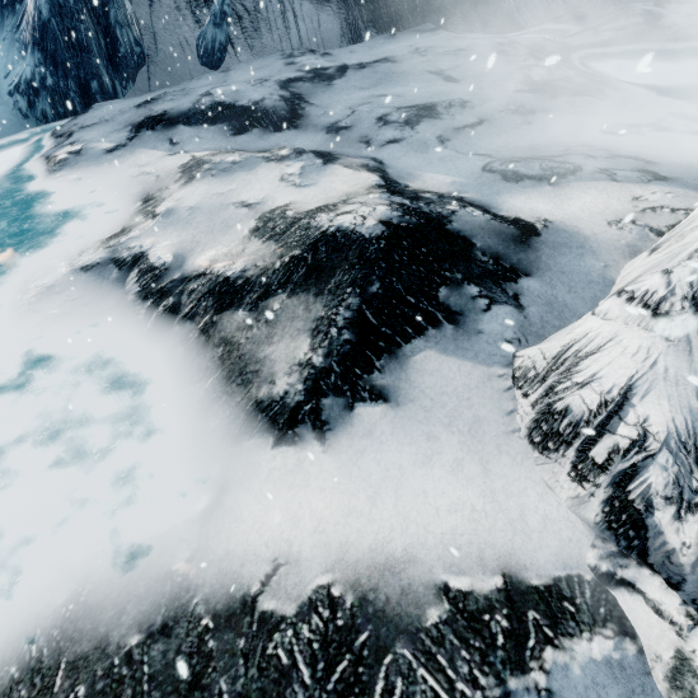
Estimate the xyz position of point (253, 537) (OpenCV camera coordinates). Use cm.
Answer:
(-77, 150, 319)

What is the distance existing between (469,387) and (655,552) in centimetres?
178

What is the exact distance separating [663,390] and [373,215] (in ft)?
11.8

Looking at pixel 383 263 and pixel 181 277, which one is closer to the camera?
pixel 383 263

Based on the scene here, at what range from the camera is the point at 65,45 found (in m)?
13.3

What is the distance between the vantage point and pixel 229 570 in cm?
301

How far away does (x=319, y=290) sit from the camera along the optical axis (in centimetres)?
472

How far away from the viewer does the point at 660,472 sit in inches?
111

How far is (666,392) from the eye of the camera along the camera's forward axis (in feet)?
10.0

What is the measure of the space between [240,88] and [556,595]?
13379 mm

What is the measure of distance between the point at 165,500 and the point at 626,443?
148 inches

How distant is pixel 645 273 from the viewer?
14.6 ft

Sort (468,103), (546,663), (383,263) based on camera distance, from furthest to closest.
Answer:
(468,103) → (383,263) → (546,663)

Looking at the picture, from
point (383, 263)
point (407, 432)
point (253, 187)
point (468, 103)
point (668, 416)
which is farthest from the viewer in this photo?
point (468, 103)

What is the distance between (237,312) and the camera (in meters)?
4.89

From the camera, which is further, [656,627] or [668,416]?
[668,416]

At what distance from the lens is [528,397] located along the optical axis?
3.76 meters

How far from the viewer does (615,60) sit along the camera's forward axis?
44.9 feet

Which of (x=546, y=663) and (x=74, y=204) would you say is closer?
(x=546, y=663)

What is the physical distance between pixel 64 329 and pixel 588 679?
6.41m

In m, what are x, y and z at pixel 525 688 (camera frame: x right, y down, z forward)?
(1.00, 1.93, 2.34)

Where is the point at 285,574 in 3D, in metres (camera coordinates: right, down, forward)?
(-0.47, 1.65, 2.94)

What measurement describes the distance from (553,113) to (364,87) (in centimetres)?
554
